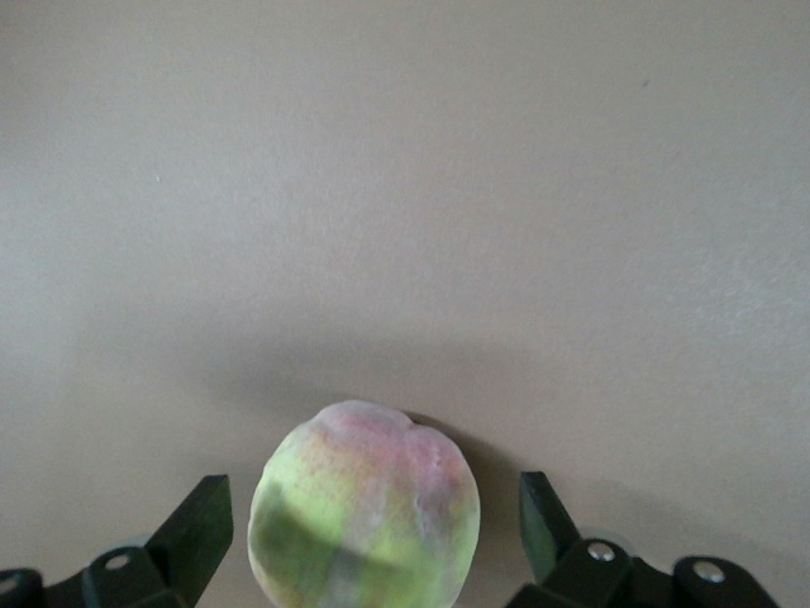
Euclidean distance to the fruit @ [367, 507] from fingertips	24 millimeters.
